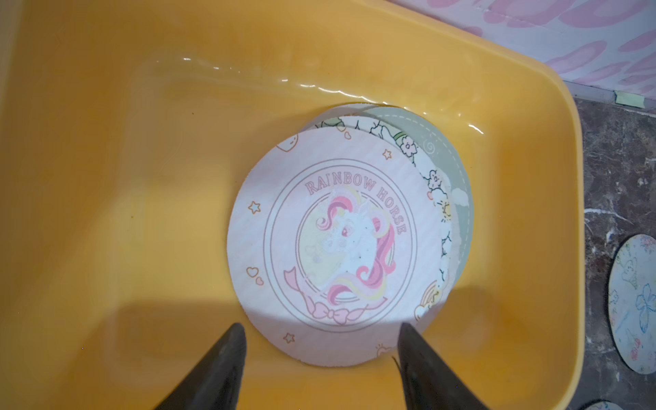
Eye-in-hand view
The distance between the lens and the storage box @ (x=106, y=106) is 13 centimeters.
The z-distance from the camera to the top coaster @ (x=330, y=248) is 17 centimeters.
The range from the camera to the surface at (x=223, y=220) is 17 centimeters.
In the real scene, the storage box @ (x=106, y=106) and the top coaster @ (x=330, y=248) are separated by 16 centimeters, point to point.
